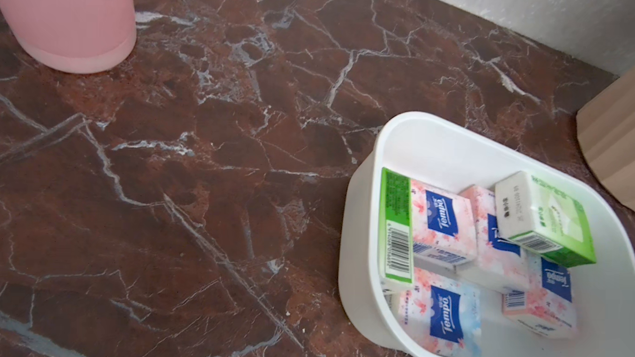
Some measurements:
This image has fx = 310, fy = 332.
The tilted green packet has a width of 6 cm.
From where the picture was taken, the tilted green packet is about 24 cm away.
